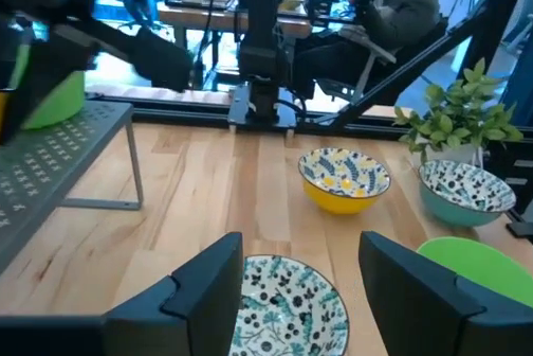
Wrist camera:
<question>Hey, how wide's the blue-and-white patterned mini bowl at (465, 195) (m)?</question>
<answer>I'd say 0.114m.</answer>
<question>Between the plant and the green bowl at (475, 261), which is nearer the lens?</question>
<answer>Closer: the green bowl</answer>
